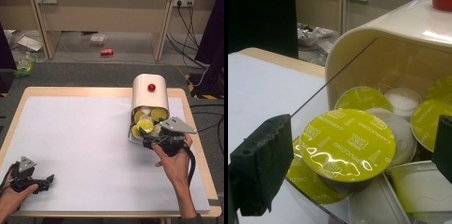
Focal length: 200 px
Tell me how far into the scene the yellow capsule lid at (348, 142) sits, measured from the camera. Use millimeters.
Maybe 112 mm.

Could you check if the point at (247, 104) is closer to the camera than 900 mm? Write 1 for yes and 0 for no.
1

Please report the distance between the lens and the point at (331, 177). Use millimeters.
It's 98 mm away.

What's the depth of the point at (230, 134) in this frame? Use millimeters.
338 mm.

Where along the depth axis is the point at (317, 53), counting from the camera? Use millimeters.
2023 mm.

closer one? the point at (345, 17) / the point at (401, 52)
The point at (401, 52).

